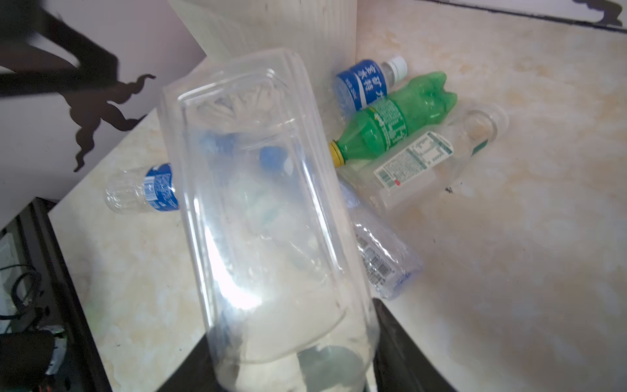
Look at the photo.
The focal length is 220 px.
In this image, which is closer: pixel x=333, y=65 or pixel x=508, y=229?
pixel x=508, y=229

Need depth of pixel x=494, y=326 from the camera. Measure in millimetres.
around 197 mm

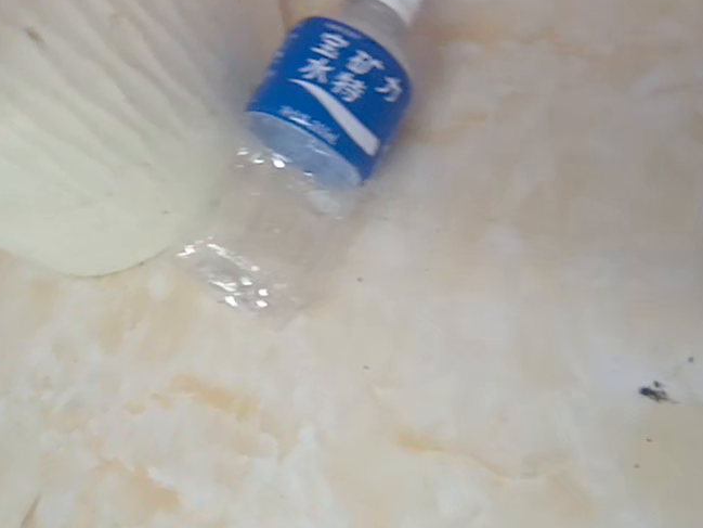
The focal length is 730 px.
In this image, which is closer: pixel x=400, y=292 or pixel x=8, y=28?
pixel x=8, y=28

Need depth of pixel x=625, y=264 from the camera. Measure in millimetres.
around 306 mm

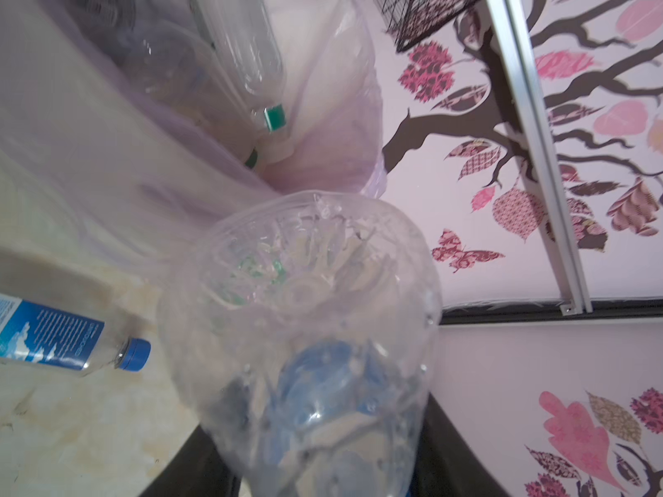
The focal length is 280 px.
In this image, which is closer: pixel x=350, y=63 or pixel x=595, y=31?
pixel x=350, y=63

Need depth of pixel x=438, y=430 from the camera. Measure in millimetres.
around 71 mm

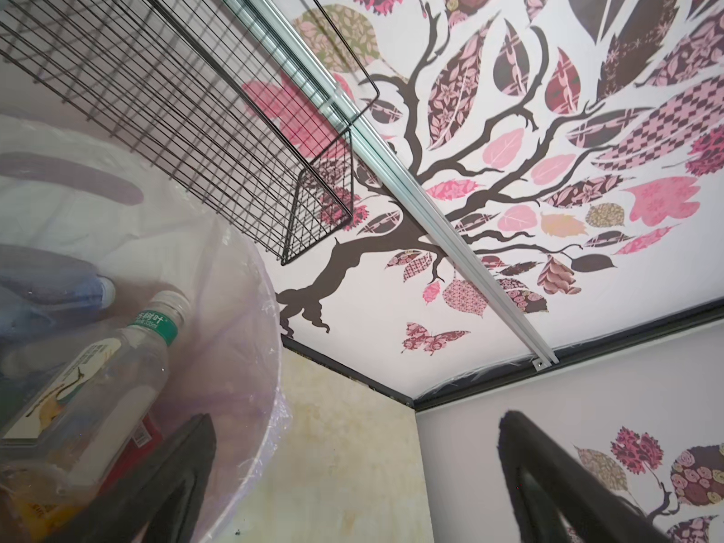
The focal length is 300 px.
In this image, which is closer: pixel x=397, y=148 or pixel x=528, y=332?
pixel x=397, y=148

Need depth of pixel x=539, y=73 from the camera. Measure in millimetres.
around 345 mm

